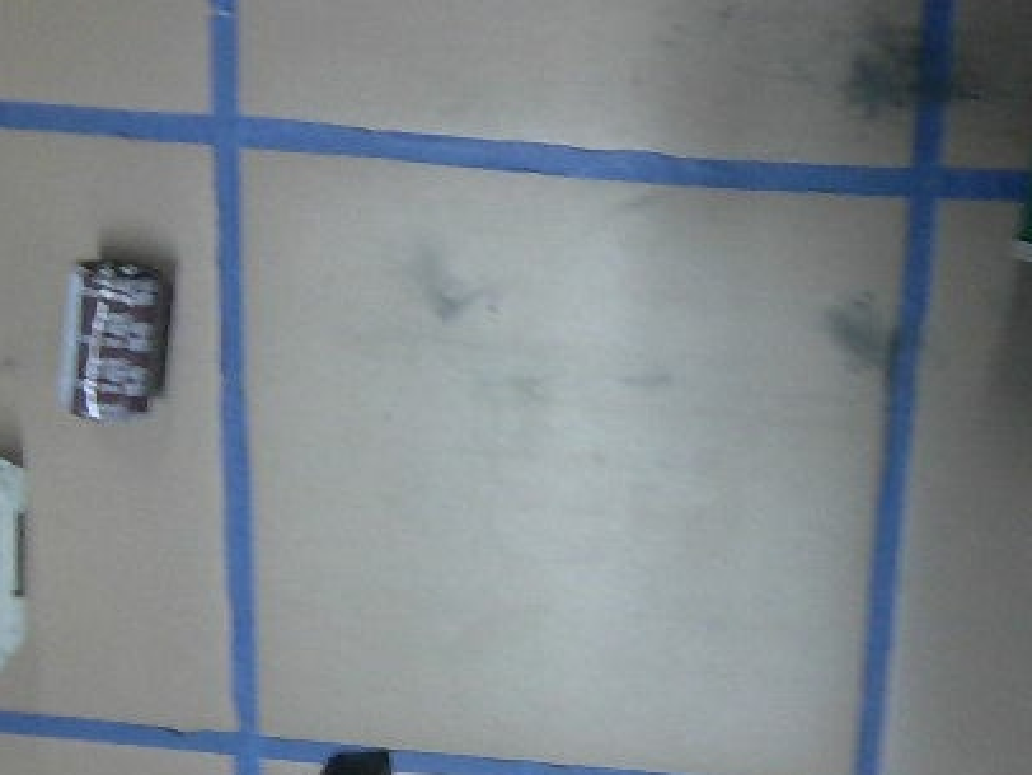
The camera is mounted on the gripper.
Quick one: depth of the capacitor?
0.420 m

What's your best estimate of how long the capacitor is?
0.058 m

